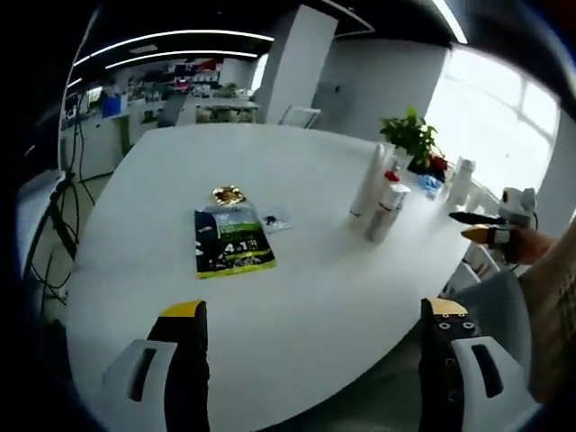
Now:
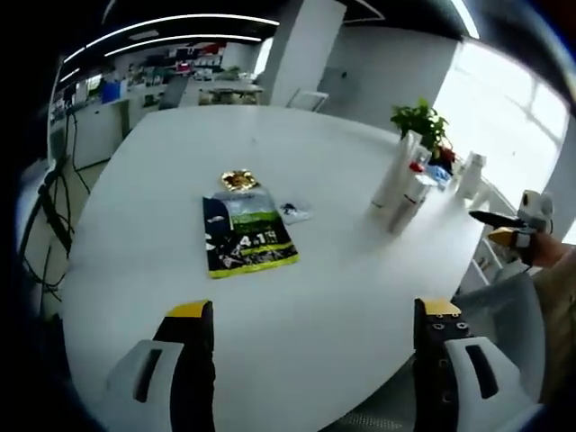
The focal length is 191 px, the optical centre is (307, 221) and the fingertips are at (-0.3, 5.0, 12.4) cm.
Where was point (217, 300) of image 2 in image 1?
[208, 299]
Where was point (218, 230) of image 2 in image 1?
[207, 238]
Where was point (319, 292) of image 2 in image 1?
[294, 292]
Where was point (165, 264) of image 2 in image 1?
[160, 267]
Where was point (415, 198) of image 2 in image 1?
[390, 206]
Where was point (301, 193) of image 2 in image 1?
[283, 205]
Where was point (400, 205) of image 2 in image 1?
[376, 213]
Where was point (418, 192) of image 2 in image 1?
[393, 199]
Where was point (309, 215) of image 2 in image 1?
[288, 225]
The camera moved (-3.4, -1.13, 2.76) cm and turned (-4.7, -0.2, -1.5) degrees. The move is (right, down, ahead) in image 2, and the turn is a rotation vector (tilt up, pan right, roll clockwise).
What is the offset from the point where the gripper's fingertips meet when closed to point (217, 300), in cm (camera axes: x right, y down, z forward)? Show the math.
In image 1: (208, 299)
Lens distortion: too large to triangulate
Depth by eye ~ 17.7 cm
Right of the camera ~ -9.8 cm
Down from the camera ~ 8.5 cm
Offset = (right, down, depth) - fingertips = (-9.8, 8.5, 17.7) - (-0.3, 5.0, 12.4) = (-9.5, 3.5, 5.3) cm
Between the fingers? no
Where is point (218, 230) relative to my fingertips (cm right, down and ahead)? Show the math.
In image 1: (207, 238)
Lens distortion: too large to triangulate
Depth by eye ~ 24.1 cm
Right of the camera ~ -12.2 cm
Down from the camera ~ 1.2 cm
Offset = (right, down, depth) - fingertips = (-12.2, 1.2, 24.1) - (-0.3, 5.0, 12.4) = (-11.9, -3.8, 11.7) cm
Between the fingers? no
